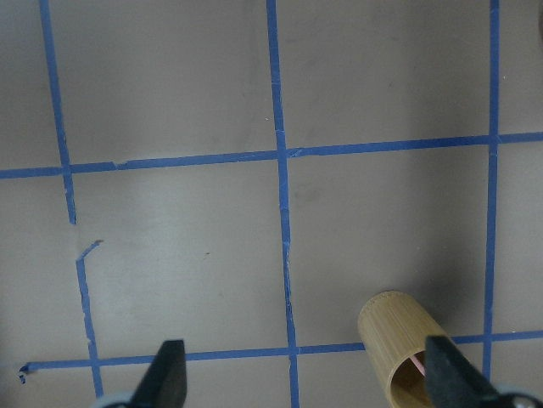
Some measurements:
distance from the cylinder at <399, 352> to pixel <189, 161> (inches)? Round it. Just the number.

11

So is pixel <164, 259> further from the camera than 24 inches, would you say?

nope

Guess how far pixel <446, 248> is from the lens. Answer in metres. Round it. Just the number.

0.46

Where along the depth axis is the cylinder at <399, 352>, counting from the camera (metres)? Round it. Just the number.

0.35

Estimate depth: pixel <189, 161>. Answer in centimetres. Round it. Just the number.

44

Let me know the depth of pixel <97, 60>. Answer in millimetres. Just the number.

428

